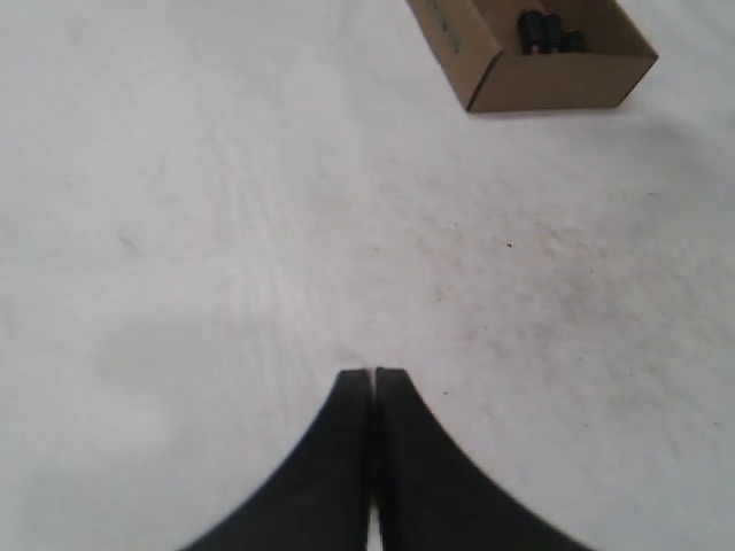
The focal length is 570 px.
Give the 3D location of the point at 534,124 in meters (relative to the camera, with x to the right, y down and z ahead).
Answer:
(0.120, -0.091, 0.410)

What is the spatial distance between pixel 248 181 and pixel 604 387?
0.722 feet

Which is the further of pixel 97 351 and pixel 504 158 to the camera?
pixel 504 158

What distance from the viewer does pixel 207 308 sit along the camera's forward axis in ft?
0.867

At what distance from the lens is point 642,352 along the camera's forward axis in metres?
0.322

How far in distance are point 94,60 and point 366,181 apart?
6.67 inches

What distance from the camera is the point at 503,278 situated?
32.4cm

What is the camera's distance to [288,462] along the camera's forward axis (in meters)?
0.081

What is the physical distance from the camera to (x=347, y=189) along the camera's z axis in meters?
0.327

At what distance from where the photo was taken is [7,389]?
223 millimetres

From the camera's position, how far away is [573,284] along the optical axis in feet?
1.103

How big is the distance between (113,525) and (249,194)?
165 mm

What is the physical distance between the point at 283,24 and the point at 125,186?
0.566 feet

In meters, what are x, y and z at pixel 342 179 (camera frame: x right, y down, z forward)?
(-0.015, -0.042, 0.331)

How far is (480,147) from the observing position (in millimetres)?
380

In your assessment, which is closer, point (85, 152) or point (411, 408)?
point (411, 408)

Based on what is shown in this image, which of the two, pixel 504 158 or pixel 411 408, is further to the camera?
pixel 504 158

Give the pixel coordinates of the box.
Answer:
(550,80)
